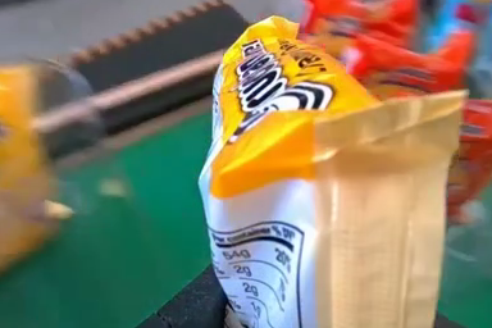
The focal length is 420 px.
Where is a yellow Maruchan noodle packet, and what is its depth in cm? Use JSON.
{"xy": [324, 172], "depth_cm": 5.6}
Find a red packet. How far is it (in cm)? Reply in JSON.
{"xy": [399, 72], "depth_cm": 29.4}
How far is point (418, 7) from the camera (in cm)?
34.4
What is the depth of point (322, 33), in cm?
30.1
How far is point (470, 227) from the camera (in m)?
0.385
